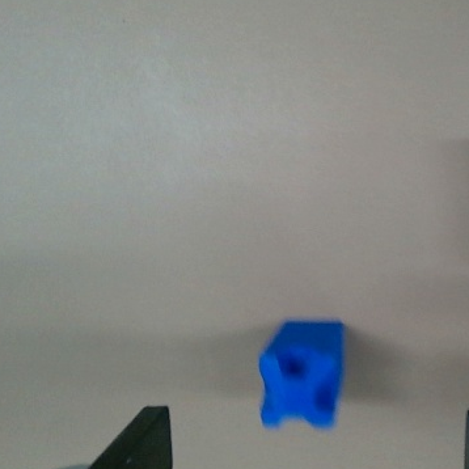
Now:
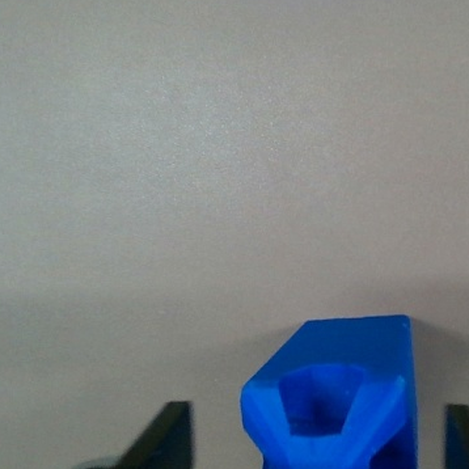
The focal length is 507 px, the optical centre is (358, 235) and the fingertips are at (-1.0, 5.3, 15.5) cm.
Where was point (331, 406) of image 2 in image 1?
[301, 367]
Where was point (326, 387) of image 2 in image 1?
[298, 357]
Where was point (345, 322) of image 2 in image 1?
[309, 325]
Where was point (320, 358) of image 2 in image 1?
[295, 344]
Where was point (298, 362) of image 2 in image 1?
[285, 345]
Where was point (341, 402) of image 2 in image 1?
[304, 364]
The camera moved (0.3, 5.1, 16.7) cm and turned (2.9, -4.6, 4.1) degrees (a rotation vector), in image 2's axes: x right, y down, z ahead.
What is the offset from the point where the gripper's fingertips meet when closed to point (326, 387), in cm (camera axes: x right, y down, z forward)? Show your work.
In image 1: (298, 357)
Lens distortion: small
Corrected for the turn = (298, 357) rotated by (-2.9, 4.6, -4.1) degrees = (348, 386)
Parallax in x = 348 - 326 = 22 px
Pixels from centre = 348 - 358 = -10 px
Depth = (focal length * move right - pixels from centre * move ahead) / parallax = (507 * 0.3 - (-10) * 16.7) / 22 = (152.1 - (-167)) / 22 = 319.1 / 22 = 14.5 cm
Right of the camera = (x - centre x) * depth / focal length = (326 - 358) * 14.5 / 507 = -0.9 cm
Down from the camera = (y - centre y) * depth / focal length = (387 - 235) * 14.5 / 507 = 4.3 cm
Offset = (right, down, depth) - fingertips = (-0.9, 4.3, 14.5) - (-1.0, 5.3, 15.5) = (0.1, -1.0, -1.0) cm
Would the fingertips close on that exact spot? maybe
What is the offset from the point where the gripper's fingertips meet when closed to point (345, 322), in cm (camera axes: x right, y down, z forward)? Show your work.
In image 1: (309, 325)
Lens distortion: small
Corrected for the turn = (309, 325) rotated by (-2.9, 4.6, -4.1) degrees = (357, 353)
Parallax in y = 353 - 322 = 31 px
Pixels from centre = 353 - 235 = 118 px
Depth = (focal length * move down - pixels from centre * move ahead) / parallax = (507 * 5.1 - 118 * 16.7) / 31 = (2585.7 - 1970.6) / 31 = 615.1 / 31 = 19.8 cm
Right of the camera = (x - centre x) * depth / focal length = (345 - 358) * 19.8 / 507 = -0.5 cm
Down from the camera = (y - centre y) * depth / focal length = (322 - 235) * 19.8 / 507 = 3.4 cm
Offset = (right, down, depth) - fingertips = (-0.5, 3.4, 19.8) - (-1.0, 5.3, 15.5) = (0.5, -1.9, 4.3) cm
Would the fingertips close on that exact spot? no
